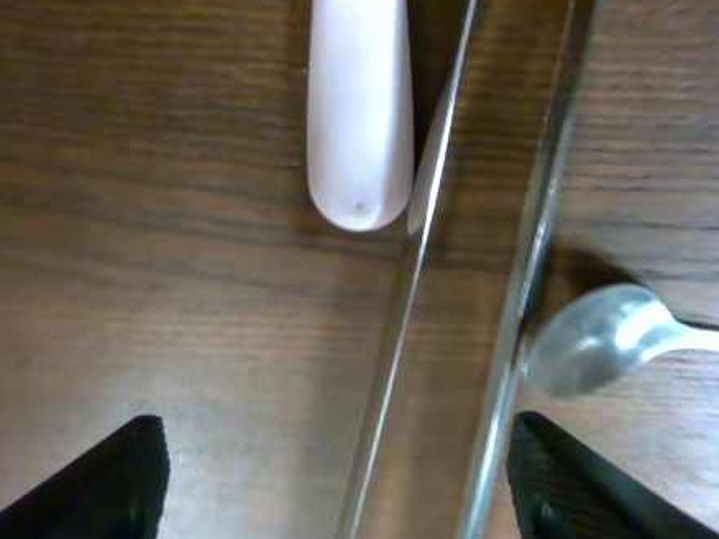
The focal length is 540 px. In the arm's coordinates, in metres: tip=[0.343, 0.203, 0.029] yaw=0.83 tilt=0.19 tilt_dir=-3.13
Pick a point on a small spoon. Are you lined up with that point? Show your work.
Small spoon: at (614, 331)
Where the gripper would land: (360, 337)
Gap right in the picture ≈ 0.053 m
Gap up in the picture ≈ 0.013 m
Picture right, in the arm's axes = (cos(yaw), sin(yaw)) = (cos(0.83), sin(0.83)) = (0.675, 0.738)
Picture up, in the arm's axes = (-sin(yaw), cos(yaw)) = (-0.738, 0.675)
Move = gap right × picture right + gap up × picture up = 0.053 × (0.675, 0.738) + 0.013 × (-0.738, 0.675) = (0.026, 0.048) m
New position = tip + move = (0.343, 0.203) + (0.026, 0.048) = (0.369, 0.251) m
Length of the move = √(0.026² + 0.048²) = 0.055 m
Lined up (within 0.02 m)? 0.055 ≥ 0.02, so no
